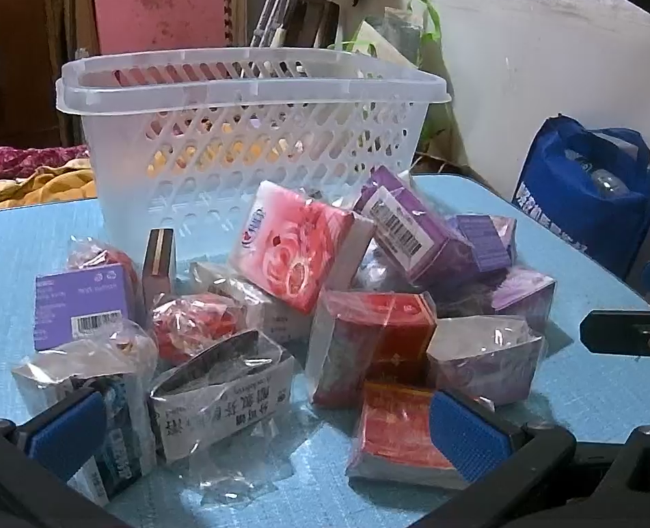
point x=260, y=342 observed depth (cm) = 23.2
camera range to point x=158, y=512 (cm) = 18.3
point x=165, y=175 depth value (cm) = 31.8
